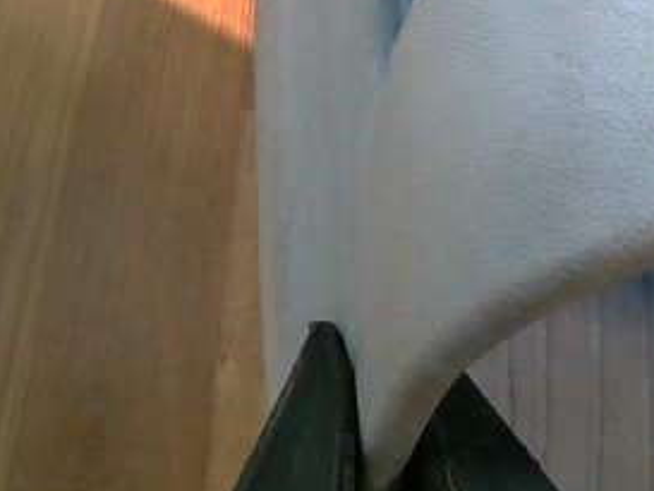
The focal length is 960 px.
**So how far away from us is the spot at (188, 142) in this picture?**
~60.3 cm

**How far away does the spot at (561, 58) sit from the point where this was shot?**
~7.1 cm

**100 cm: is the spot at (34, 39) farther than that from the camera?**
no

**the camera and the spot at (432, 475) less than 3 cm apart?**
no

